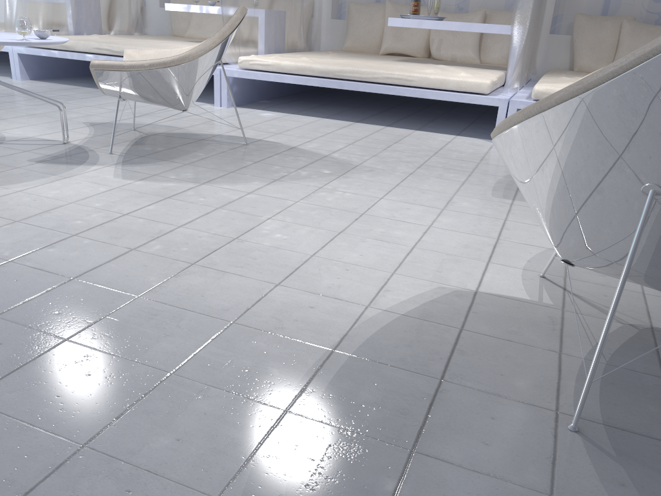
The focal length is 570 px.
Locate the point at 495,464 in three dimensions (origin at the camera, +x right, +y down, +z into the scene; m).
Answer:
(0.30, 0.39, 1.03)

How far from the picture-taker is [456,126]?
4419 mm

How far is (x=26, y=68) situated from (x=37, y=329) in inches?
192

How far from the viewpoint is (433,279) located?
177 cm

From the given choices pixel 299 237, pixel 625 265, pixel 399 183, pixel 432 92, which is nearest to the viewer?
pixel 625 265

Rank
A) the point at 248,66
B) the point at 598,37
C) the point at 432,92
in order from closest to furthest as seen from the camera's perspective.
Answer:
the point at 432,92 < the point at 248,66 < the point at 598,37

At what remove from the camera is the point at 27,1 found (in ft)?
17.4

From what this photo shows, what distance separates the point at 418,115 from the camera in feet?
15.8

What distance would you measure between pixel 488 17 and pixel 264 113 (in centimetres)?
253

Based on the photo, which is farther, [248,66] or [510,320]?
[248,66]

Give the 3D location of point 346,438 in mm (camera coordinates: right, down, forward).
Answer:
(31, 358, 1075)

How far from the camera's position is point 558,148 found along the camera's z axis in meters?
1.17

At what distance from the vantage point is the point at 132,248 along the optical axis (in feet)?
6.04

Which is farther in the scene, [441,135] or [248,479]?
[441,135]

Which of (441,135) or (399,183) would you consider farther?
(441,135)

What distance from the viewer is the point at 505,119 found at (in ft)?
4.24

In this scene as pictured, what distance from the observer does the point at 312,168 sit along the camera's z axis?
2942mm

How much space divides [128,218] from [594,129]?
1.61 meters

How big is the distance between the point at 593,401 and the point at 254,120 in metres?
3.36

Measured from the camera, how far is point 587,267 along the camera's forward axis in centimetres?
135

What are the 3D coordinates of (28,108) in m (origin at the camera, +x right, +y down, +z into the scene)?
(-2.12, -0.98, 4.02)

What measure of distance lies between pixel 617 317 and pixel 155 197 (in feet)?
5.70

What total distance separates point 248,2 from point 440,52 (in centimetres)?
190
